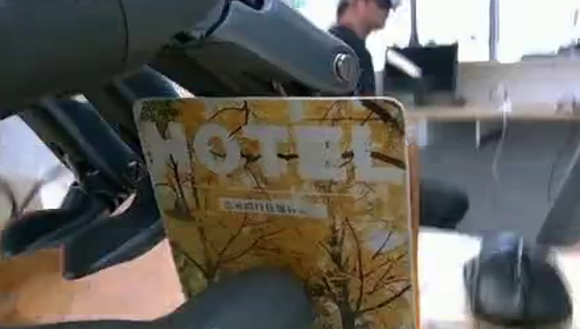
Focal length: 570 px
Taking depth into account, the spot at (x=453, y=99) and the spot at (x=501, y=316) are 2.3 m apart.
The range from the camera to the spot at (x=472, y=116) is 2.3 m.
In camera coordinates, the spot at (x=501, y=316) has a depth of 0.3 m.
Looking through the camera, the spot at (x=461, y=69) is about 2.5 m away.
